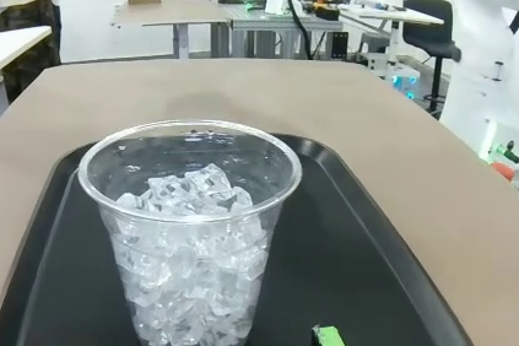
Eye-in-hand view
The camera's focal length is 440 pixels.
Relative to the camera, the cup sits at a depth of 7 inches.
The longest side of the cup is approximately 4 inches.
